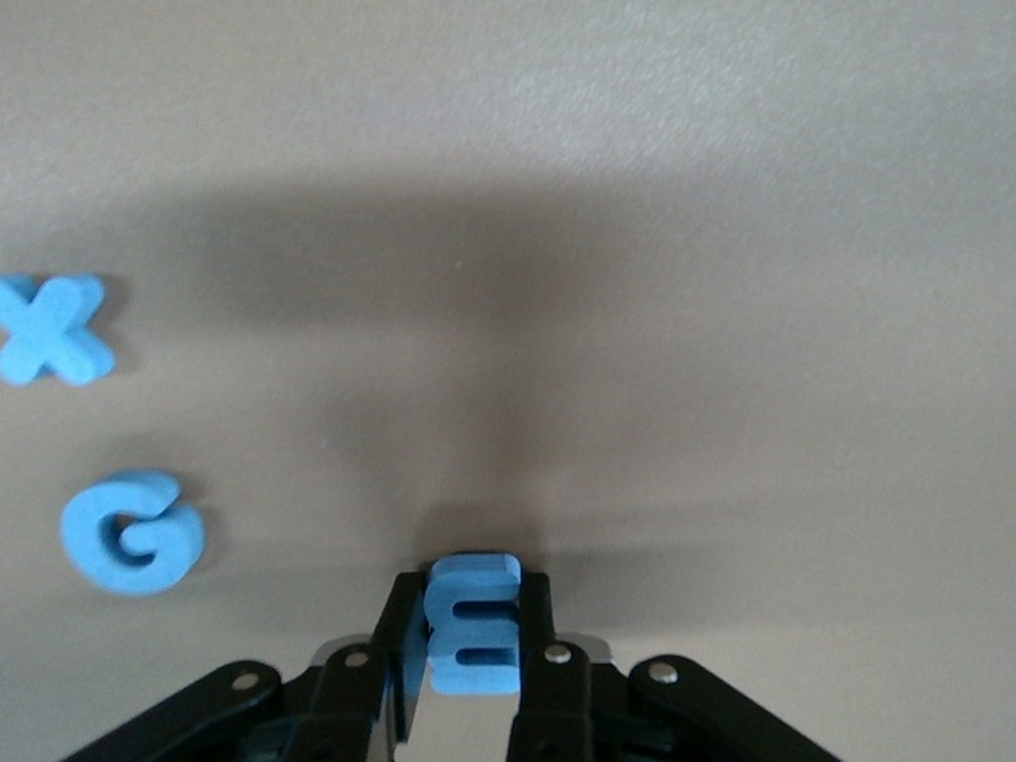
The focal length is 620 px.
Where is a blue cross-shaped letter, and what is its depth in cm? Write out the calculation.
Location: (43, 318)
Endpoints: (57, 277), (57, 375)
Apparent size = 375 − 277 = 98 px
True size ≈ 2.2 cm
Distance = focal length × true size ÷ apparent size = 620 × 2.2 ÷ 98 = 13.9 cm
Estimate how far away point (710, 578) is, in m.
0.156
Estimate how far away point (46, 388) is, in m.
0.145
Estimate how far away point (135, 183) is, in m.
0.130
